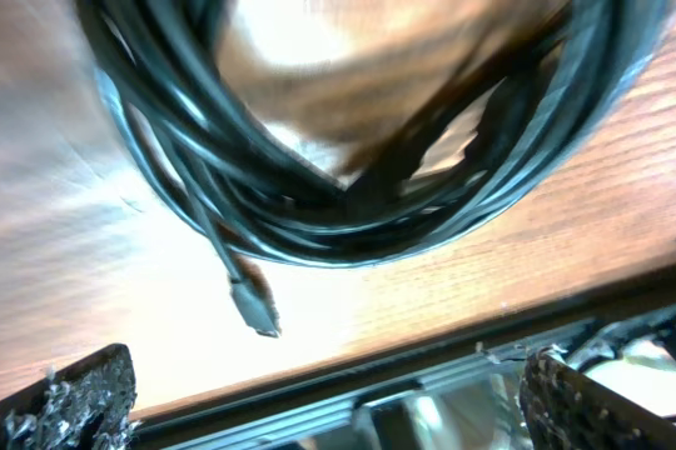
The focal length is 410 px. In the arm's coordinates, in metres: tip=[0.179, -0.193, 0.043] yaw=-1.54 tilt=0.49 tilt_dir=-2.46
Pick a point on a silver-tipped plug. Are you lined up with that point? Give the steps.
Silver-tipped plug: at (254, 304)
Going straight down, the gripper lands at: (291, 249)
Offset right in the picture ≈ -0.015 m
Offset up in the picture ≈ -0.057 m
Picture right, in the arm's axes = (cos(yaw), sin(yaw)) = (cos(-1.54), sin(-1.54)) = (0.031, -1.000)
Picture up, in the arm's axes = (-sin(yaw), cos(yaw)) = (1.000, 0.031)
Move = offset right × picture right + offset up × picture up = -0.015 × (0.031, -1.000) + (-0.057) × (1.000, 0.031) = (-0.057, 0.013) m
Target = tip + move = (0.179, -0.193) + (-0.057, 0.013) = (0.122, -0.180) m
Distance to move = √((-0.057)² + 0.013²) = 0.058 m
Lined up (within 0.02 m)? 0.058 ≥ 0.02, so no
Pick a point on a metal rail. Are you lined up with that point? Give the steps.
Metal rail: at (432, 388)
Going straight down, the gripper lands at: (291, 249)
Offset right in the picture ≈ 0.083 m
Offset up in the picture ≈ -0.175 m
Picture right, in the arm's axes = (cos(yaw), sin(yaw)) = (cos(-1.54), sin(-1.54)) = (0.031, -1.000)
Picture up, in the arm's axes = (-sin(yaw), cos(yaw)) = (1.000, 0.031)
Move = offset right × picture right + offset up × picture up = 0.083 × (0.031, -1.000) + (-0.175) × (1.000, 0.031) = (-0.172, -0.088) m
Target = tip + move = (0.179, -0.193) + (-0.172, -0.088) = (0.007, -0.281) m
Distance to move = √((-0.172)² + (-0.088)²) = 0.193 m
Lined up (within 0.02 m)? 0.193 ≥ 0.02, so no
